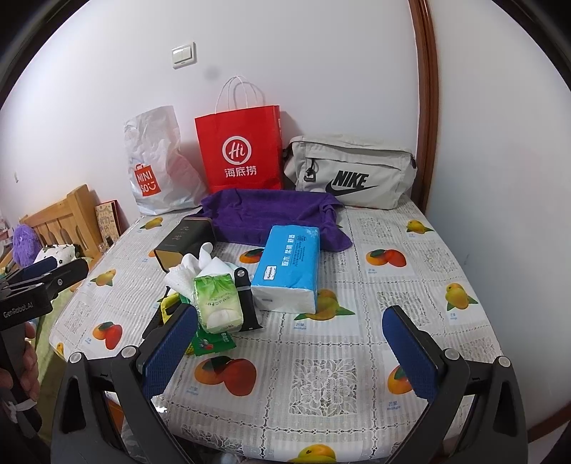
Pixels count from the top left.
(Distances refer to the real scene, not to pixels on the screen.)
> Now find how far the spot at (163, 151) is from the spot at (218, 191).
211 millimeters.
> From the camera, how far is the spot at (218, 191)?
629 millimeters.
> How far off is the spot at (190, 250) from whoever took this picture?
376 millimeters.
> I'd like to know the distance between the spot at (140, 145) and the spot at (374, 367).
718 millimeters.
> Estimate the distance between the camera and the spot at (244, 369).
242 millimeters.
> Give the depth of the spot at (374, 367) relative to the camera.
230 millimeters.
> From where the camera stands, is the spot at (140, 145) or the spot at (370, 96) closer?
The spot at (140, 145).
